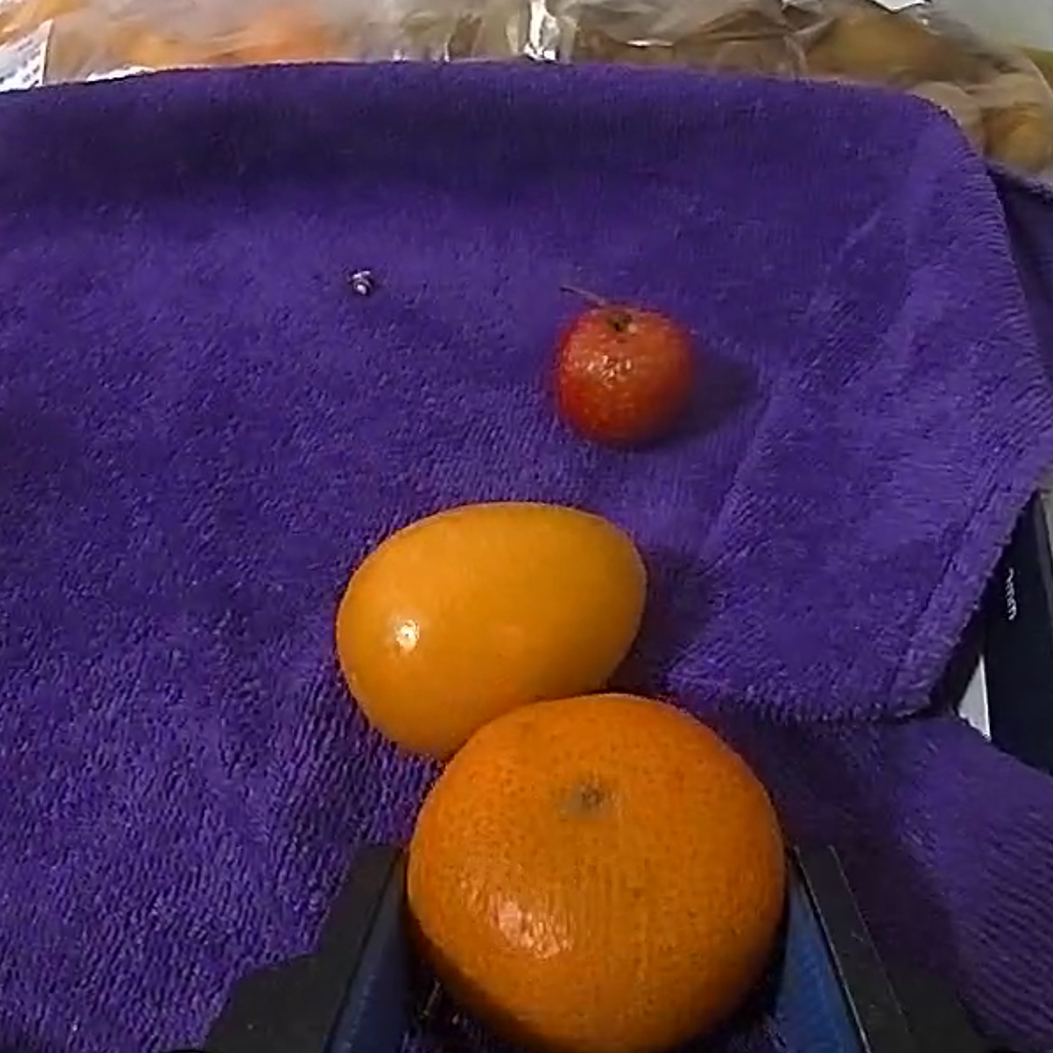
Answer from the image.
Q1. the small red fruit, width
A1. 0.9 inches

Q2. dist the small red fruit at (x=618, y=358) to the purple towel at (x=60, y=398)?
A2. 4.3 inches

